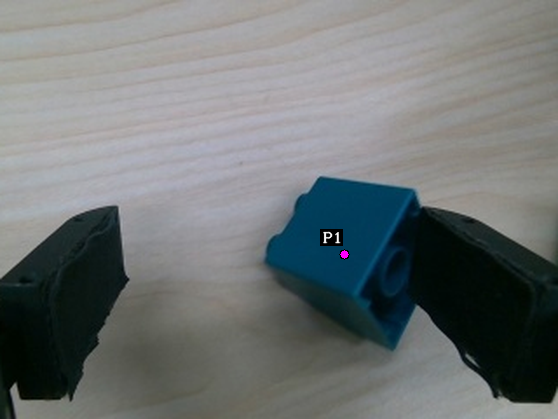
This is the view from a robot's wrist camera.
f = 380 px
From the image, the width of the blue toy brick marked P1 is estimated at 3.1 cm.
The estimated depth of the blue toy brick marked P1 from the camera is 9.5 cm.
